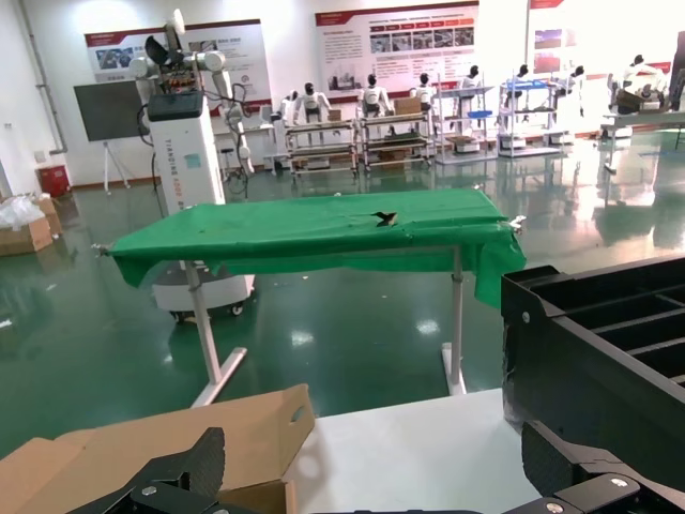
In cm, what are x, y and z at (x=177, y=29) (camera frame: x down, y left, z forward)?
(-129.2, 93.7, 238.4)

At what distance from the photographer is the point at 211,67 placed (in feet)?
8.086

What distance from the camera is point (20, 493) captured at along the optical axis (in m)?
0.389

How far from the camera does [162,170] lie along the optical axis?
7.608 ft

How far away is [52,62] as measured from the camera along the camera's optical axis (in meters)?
5.463

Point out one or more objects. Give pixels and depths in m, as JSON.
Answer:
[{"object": "green-covered table", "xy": [310, 231], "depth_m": 1.242}]

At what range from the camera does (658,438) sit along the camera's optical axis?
0.262 metres

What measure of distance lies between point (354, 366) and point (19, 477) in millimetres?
1563

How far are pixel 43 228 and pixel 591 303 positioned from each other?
16.519ft

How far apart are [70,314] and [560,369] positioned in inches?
119.39

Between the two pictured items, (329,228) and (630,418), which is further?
(329,228)

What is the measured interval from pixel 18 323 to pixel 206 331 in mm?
1794

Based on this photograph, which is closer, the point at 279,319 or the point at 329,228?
the point at 329,228

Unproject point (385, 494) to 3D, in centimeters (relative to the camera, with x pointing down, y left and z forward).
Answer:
(21.9, -4.1, 38.1)

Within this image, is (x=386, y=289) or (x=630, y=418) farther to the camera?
(x=386, y=289)

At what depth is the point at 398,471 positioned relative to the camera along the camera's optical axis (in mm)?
404

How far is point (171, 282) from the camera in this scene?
2327 millimetres

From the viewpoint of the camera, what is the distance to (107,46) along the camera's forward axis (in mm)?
5504
